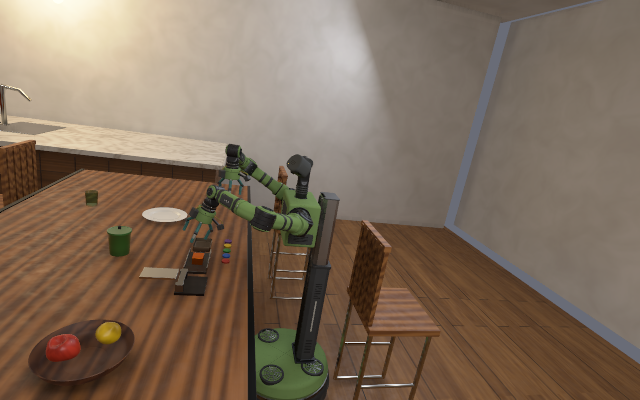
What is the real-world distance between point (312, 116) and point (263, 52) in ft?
3.41

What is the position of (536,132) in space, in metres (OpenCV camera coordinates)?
(2.877, -0.897, 4.637)

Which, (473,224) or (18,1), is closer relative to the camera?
(18,1)

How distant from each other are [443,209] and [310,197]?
14.555 feet

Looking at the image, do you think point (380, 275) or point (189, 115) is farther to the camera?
point (189, 115)

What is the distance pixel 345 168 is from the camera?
5.22 m

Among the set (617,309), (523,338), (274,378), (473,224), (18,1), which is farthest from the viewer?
(473,224)

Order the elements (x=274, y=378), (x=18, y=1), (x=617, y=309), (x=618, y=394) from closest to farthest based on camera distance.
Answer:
(x=274, y=378), (x=618, y=394), (x=617, y=309), (x=18, y=1)

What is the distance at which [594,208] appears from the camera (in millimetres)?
3792

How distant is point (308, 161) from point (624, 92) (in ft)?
12.51

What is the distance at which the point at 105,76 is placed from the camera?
4.26 meters

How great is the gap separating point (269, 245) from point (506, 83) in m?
4.26

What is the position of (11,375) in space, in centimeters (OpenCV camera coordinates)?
(-85.4, 48.6, 96.6)

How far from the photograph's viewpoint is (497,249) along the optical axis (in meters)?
5.12

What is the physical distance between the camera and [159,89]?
173.83 inches

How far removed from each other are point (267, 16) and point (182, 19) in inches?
40.45

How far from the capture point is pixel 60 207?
208.3cm

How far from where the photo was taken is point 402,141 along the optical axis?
5266 mm

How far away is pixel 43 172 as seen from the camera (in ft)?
10.45

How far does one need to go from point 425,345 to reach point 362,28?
4.15 m

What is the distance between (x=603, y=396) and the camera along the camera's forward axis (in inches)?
100.95

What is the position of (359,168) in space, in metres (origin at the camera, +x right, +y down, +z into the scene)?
(0.596, -0.475, 5.264)

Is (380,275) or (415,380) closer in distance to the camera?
(380,275)
